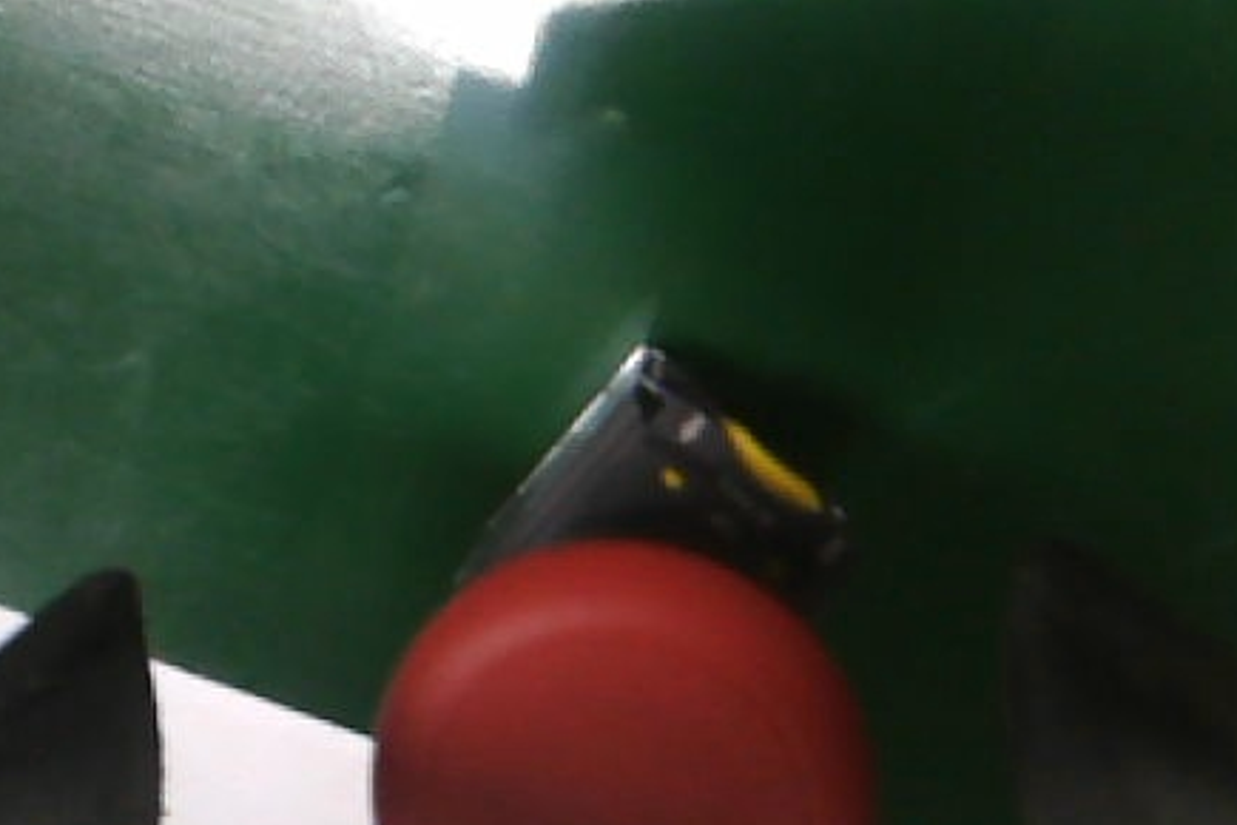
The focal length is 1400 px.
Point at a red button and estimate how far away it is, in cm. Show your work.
Location: (621, 772)
Edges: (376, 769), (871, 769)
Span in pixels = 871 - 376 = 495 px
Real span ~ 4.1 cm
Distance = focal length * real span / span in pixels = 1400 * 4.1 / 495 = 11.6 cm
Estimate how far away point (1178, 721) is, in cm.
8.7
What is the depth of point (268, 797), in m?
0.27
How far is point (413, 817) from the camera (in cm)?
11.5
